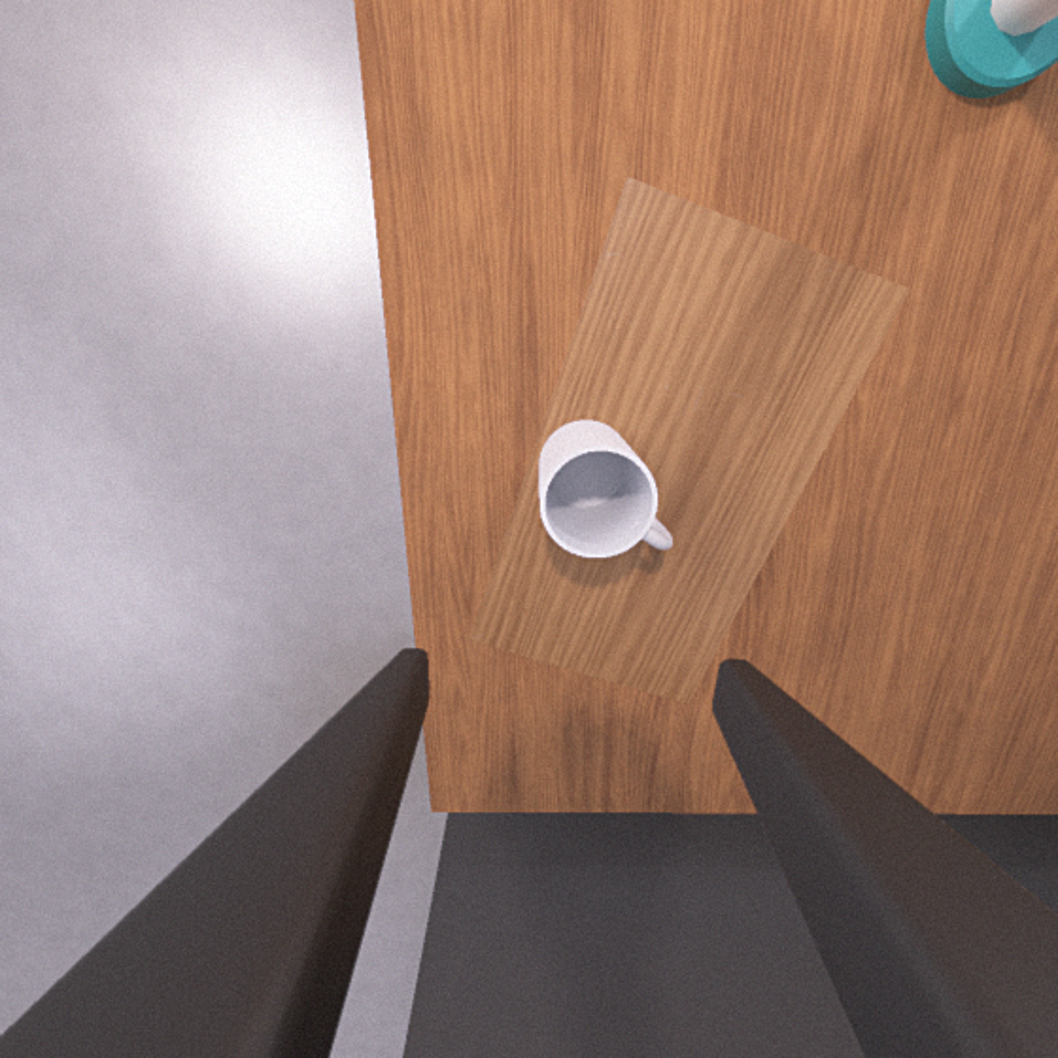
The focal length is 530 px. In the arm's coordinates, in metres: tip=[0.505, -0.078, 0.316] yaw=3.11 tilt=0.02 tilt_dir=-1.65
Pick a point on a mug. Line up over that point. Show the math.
Mug: pixel (597, 492)
Going straight down, the gripper lands at: (545, 426)
Gap right in the image ≈ 0.046 m
Gap up in the image ≈ -0.053 m
Image right, in the arm's axes = (cos(yaw), sin(yaw)) = (cos(3.11), sin(3.11)) = (-1.000, 0.032)
Image up, in the arm's axes = (-sin(yaw), cos(yaw)) = (-0.032, -1.000)
Move = gap right · image right + gap up · image up = 0.046 · (-1.000, 0.032) + (-0.053) · (-0.032, -1.000) = (-0.044, 0.054) m
Goal = tip + move = (0.505, -0.078) + (-0.044, 0.054) = (0.461, -0.024) m
Length of the move = √((-0.044)² + 0.054²) = 0.070 m
Lined up before moving (within 0.02 m)? 0.070 ≥ 0.02, so no
